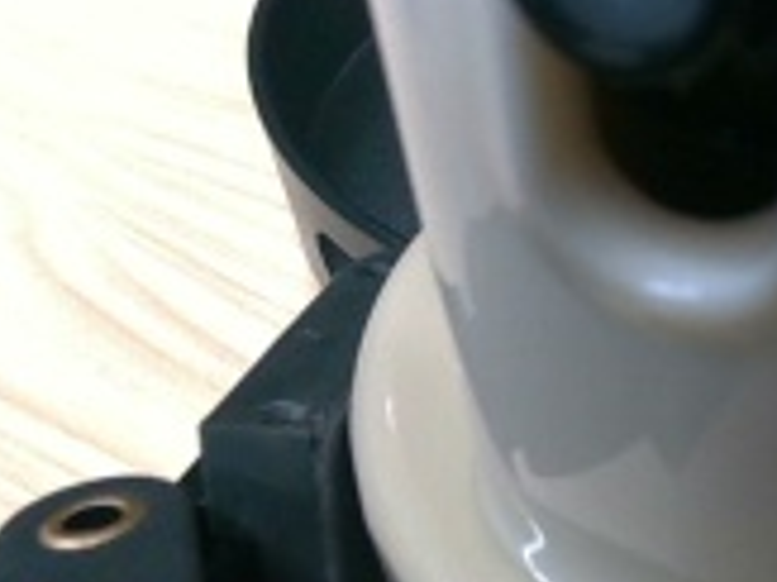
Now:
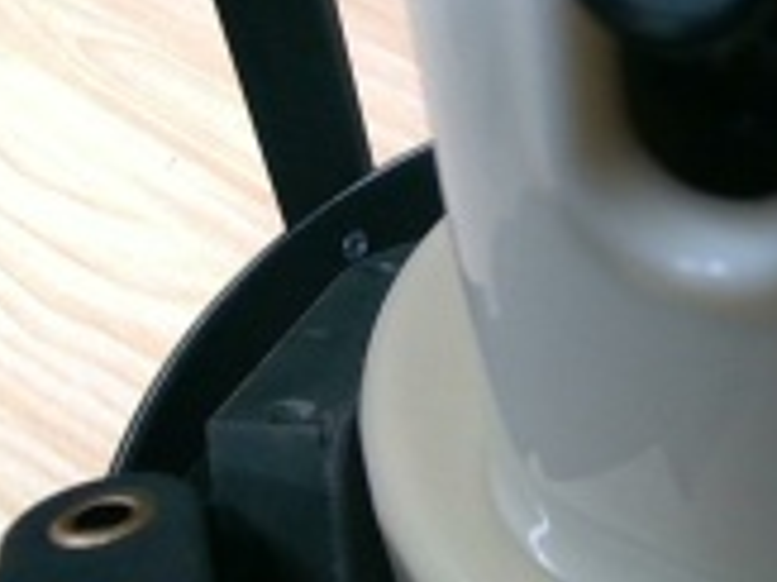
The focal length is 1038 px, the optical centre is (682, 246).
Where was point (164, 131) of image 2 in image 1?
out of view
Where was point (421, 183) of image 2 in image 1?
out of view
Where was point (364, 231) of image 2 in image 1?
out of view
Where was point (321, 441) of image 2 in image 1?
on the gripper
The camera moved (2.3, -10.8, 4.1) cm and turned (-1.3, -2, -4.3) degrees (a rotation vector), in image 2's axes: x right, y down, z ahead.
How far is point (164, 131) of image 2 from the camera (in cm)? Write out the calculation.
Match in image 1: out of view, so can't triangulate
Estimated depth ≈ 33.4 cm
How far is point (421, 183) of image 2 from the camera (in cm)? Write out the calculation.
Match in image 1: out of view, so can't triangulate
Estimated depth ≈ 26.3 cm
